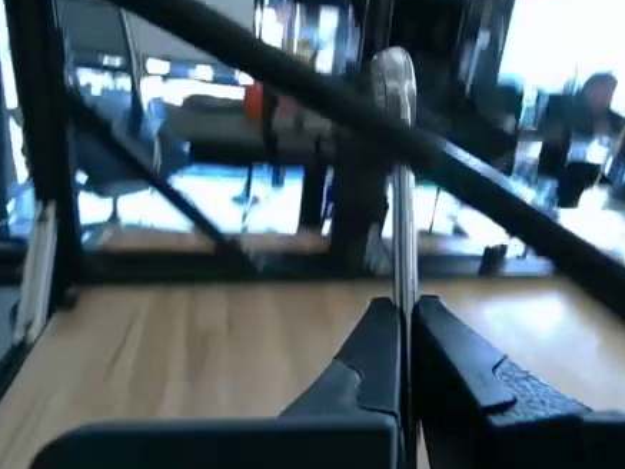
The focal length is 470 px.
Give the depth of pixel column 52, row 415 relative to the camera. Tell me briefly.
Close to 0.410 metres.
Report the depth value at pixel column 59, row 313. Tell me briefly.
About 0.546 metres from the camera.
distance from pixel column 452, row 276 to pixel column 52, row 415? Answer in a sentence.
That's roughly 0.538 metres.
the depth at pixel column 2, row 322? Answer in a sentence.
It's roughly 0.527 metres from the lens.
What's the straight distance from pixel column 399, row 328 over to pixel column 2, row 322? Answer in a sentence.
I get 0.563 metres.
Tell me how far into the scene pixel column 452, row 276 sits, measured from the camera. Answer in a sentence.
I'd say 0.711 metres.
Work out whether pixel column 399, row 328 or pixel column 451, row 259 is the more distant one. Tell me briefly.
pixel column 451, row 259
